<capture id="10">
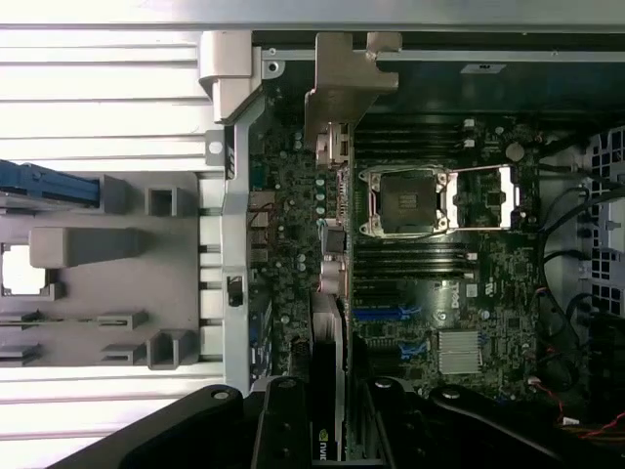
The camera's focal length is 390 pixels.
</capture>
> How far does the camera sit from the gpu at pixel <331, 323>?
13.9 cm
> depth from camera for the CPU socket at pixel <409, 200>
40.0 cm
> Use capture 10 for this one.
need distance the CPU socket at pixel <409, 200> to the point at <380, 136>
7.3 cm
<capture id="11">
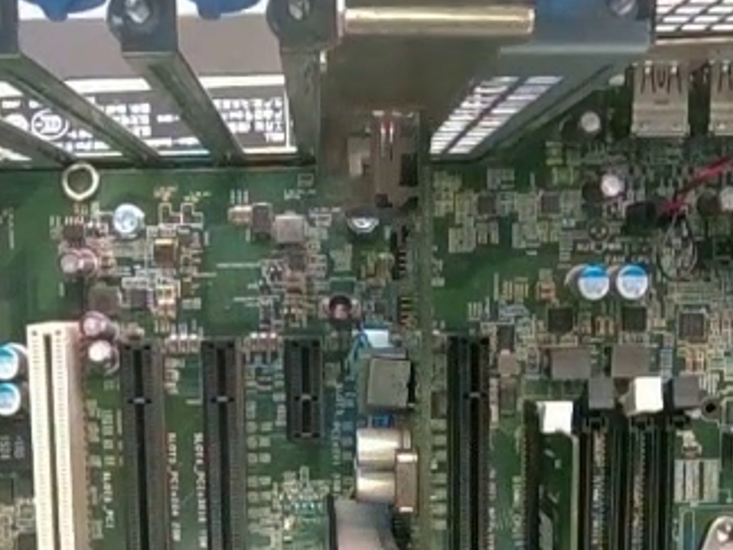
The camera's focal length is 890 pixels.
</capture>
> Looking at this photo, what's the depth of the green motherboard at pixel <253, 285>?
22.3 cm
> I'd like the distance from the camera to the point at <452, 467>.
22.3 cm
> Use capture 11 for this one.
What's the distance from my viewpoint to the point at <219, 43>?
11.9 cm
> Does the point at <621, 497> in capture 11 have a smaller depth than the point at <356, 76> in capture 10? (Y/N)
N
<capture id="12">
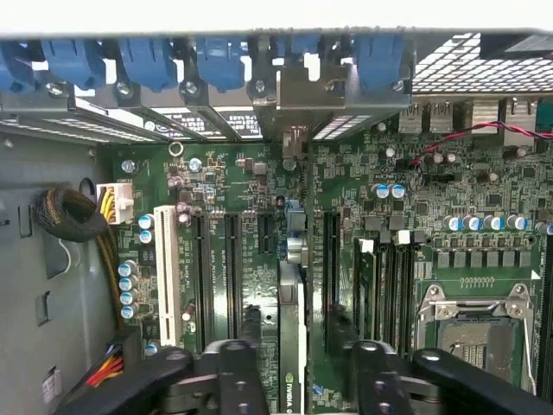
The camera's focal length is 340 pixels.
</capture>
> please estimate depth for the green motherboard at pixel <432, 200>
21.3 cm
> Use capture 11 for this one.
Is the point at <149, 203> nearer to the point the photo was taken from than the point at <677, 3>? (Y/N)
N
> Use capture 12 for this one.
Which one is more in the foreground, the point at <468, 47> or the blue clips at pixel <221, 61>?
the blue clips at pixel <221, 61>
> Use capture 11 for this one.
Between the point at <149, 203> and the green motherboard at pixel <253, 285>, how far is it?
3.3 cm
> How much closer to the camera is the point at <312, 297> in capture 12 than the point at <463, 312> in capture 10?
19.5 cm
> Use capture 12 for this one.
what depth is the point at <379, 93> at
10.1 cm
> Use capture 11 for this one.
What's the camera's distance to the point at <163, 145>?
19.8 cm
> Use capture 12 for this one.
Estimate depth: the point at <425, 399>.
9.0 cm
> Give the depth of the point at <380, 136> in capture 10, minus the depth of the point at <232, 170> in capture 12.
18.7 cm
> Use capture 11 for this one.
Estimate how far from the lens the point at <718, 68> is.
21.2 cm
